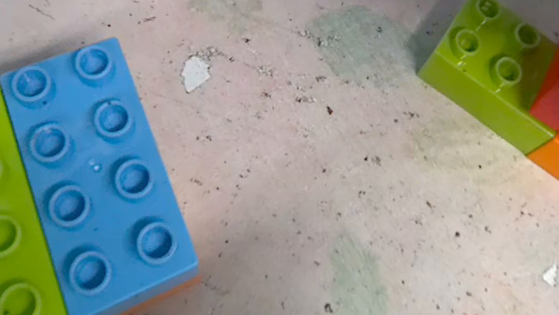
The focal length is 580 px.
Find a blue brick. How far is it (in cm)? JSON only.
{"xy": [113, 223], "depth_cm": 14.3}
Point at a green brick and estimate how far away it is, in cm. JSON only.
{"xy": [488, 64], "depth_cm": 19.6}
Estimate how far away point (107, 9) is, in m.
0.21
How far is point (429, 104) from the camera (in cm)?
21.0
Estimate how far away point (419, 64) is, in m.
0.22
